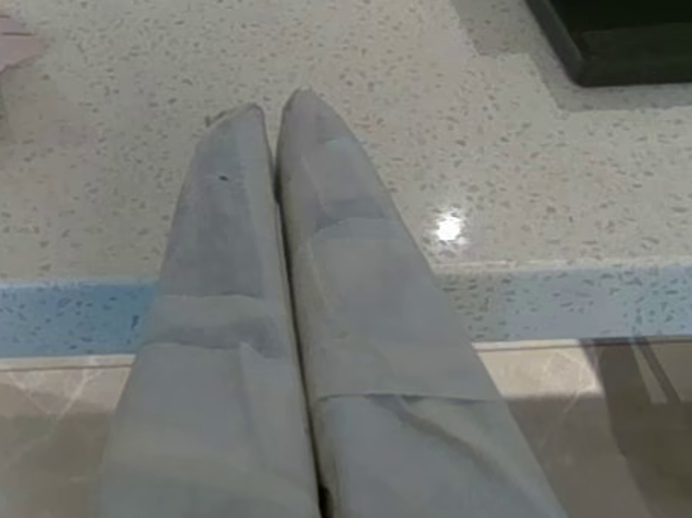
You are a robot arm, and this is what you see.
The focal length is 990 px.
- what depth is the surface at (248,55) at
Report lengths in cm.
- 39.2 centimeters.
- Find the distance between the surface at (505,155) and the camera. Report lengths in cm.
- 36.5 centimeters.
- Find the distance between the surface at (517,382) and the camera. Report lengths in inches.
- 53.6 inches.
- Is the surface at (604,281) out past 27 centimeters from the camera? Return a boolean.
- True
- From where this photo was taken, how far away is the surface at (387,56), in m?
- 0.398 meters.
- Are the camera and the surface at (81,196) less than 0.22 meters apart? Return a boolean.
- False
